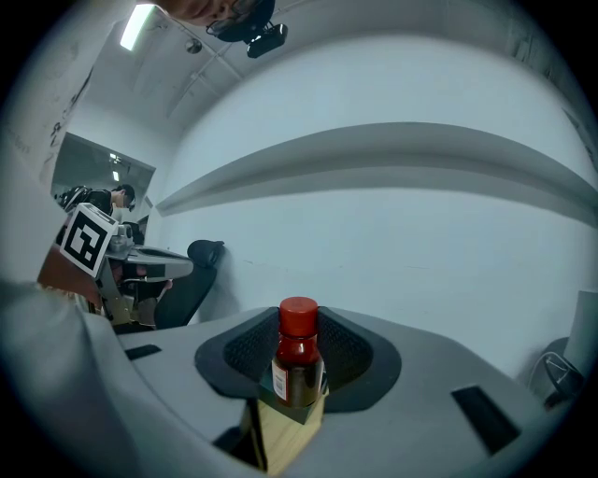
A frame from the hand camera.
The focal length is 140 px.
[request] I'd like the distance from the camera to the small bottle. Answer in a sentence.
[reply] The estimated depth of the small bottle from the camera is 9.2cm.
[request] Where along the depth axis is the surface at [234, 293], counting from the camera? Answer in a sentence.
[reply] Along the camera's viewing axis, the surface at [234, 293] is 71.4cm out.
